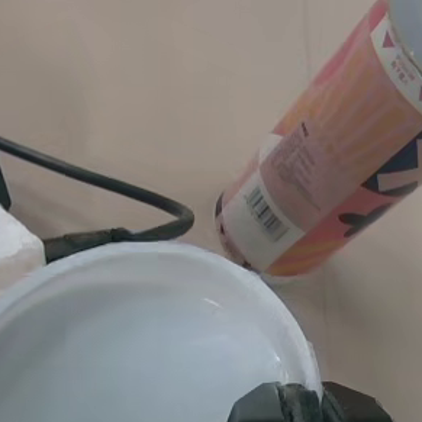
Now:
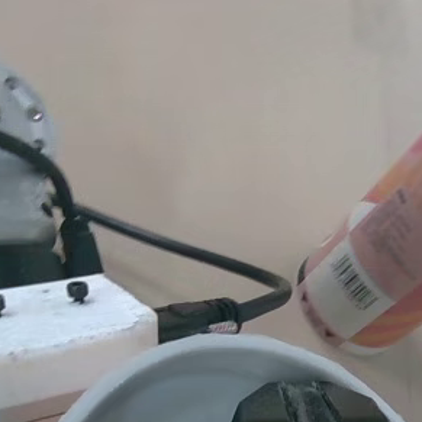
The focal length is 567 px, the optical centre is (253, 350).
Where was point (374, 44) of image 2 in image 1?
out of view
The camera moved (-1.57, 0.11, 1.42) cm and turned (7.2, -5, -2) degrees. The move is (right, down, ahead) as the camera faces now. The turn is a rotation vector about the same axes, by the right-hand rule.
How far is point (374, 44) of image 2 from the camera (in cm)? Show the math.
In image 1: out of view, so can't triangulate
Depth ~ 44.9 cm
